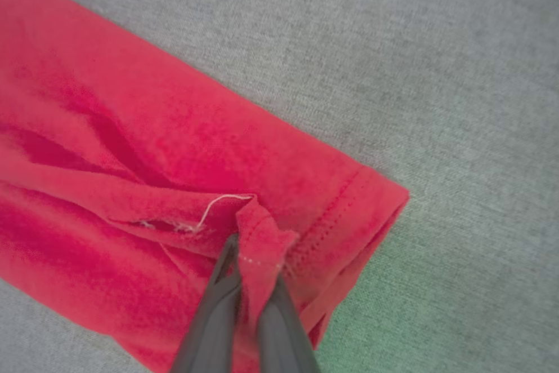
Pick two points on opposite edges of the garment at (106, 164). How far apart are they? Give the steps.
Real span ~ 12.2 cm
Edge pixels: (32, 296), (168, 55)
Apparent span = sqrt((168 - 32)**2 + (296 - 55)**2) = 277 px
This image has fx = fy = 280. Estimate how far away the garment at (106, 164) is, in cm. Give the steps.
Distance = focal length * real span / apparent span = 280 * 12.2 / 277 = 12.3 cm
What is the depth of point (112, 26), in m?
0.121
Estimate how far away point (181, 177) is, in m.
0.109
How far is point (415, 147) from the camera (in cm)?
10.7
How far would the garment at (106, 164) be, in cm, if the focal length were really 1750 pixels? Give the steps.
Distance = focal length * real span / apparent span = 1750 * 12.2 / 277 = 77.1 cm
